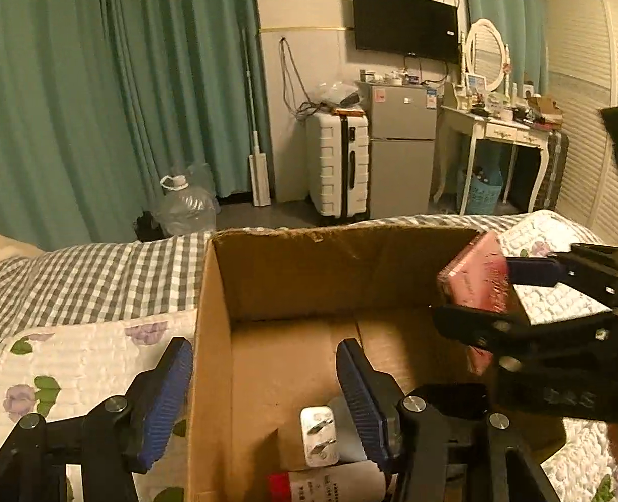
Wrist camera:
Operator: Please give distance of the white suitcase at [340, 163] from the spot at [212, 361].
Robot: 1568 millimetres
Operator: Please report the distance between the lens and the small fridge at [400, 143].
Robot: 1630 millimetres
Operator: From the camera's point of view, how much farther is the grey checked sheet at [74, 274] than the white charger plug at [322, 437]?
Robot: 165 millimetres
